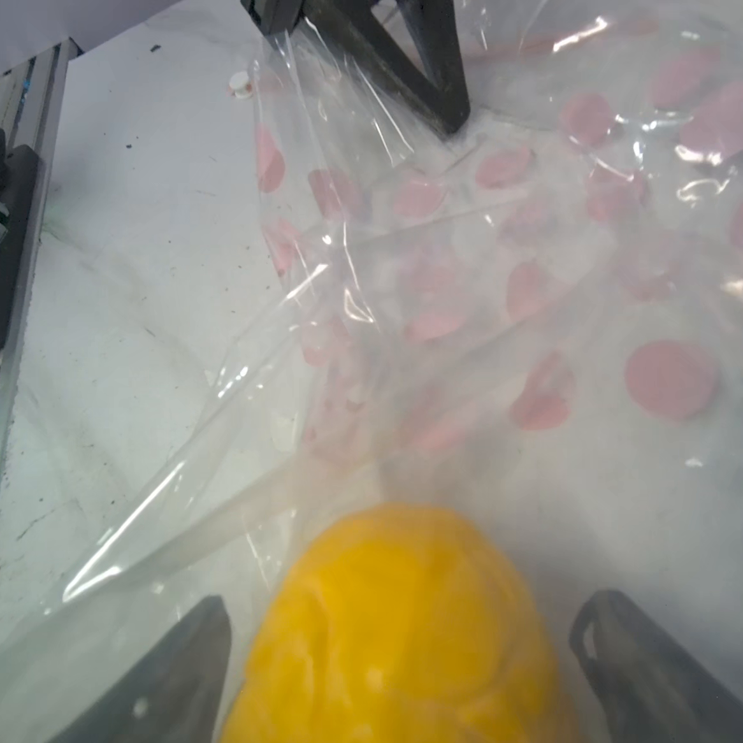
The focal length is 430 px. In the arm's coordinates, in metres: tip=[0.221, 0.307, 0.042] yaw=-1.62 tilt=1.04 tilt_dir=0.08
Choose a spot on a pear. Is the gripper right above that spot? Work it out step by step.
Pear: at (399, 635)
Going straight down, the gripper lands at: (409, 619)
Error right in the image ≈ 0.002 m
Error up in the image ≈ -0.004 m
Image right, in the arm's axes = (cos(yaw), sin(yaw)) = (cos(-1.62), sin(-1.62)) = (-0.049, -0.999)
Image up, in the arm's axes = (-sin(yaw), cos(yaw)) = (0.999, -0.049)
Move = error right × image right + error up × image up = 0.002 × (-0.049, -0.999) + (-0.004) × (0.999, -0.049) = (-0.004, -0.002) m
Target = tip + move = (0.221, 0.307) + (-0.004, -0.002) = (0.217, 0.305) m
Length of the move = √((-0.004)² + (-0.002)²) = 0.004 m
Lined up (within 0.02 m)? 0.004 < 0.02, so yes
